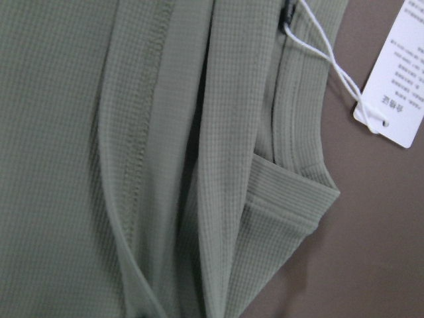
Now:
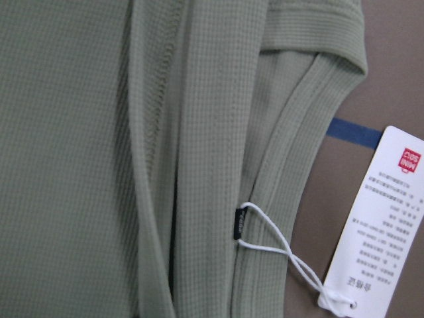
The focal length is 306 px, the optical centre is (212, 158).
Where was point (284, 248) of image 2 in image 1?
[327, 54]
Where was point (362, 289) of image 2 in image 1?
[395, 109]
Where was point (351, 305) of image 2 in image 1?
[384, 122]
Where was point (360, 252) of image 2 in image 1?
[395, 73]
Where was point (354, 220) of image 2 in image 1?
[391, 41]
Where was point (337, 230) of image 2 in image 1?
[376, 49]
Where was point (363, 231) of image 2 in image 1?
[399, 54]
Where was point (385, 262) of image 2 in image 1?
[417, 87]
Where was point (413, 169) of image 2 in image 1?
out of view
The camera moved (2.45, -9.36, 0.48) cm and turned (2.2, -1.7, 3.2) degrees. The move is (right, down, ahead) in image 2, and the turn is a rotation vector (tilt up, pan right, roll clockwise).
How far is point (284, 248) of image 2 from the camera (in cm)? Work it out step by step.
Match in image 1: (327, 54)
Lens distortion: small
Corrected for the turn = (327, 54) rotated by (-2.2, 1.7, -3.2) degrees = (330, 59)
Disparity in y = 59 - 248 = -189 px
Pixels from centre = 59 - 158 = -99 px
Depth = (focal length * move down - pixels from centre * move ahead) / disparity = (306 * (-9.36) - (-99) * 0.48) / (-189) = (-2864.16 - (-47.52)) / (-189) = -2816.64 / (-189) = 14.9 cm
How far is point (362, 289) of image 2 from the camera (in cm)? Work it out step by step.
Match in image 1: (395, 109)
Lens distortion: small
Corrected for the turn = (395, 109) rotated by (-2.2, 1.7, -3.2) degrees = (404, 110)
Disparity in y = 110 - 289 = -179 px
Pixels from centre = 110 - 158 = -48 px
Depth = (focal length * move down - pixels from centre * move ahead) / disparity = (306 * (-9.36) - (-48) * 0.48) / (-179) = (-2864.16 - (-23.04)) / (-179) = -2841.12 / (-179) = 15.9 cm
